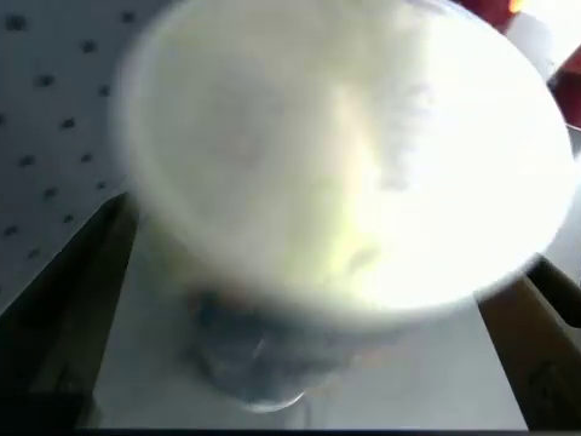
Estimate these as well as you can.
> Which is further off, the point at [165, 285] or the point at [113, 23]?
The point at [165, 285]
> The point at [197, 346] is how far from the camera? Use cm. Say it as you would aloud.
Twenty-four centimetres
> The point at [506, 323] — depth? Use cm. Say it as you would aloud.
Ten centimetres
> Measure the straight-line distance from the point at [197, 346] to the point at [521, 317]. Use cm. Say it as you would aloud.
Nineteen centimetres
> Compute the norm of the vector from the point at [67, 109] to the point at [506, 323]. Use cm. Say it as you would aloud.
Nineteen centimetres
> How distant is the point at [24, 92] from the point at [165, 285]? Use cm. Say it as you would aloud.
Fourteen centimetres
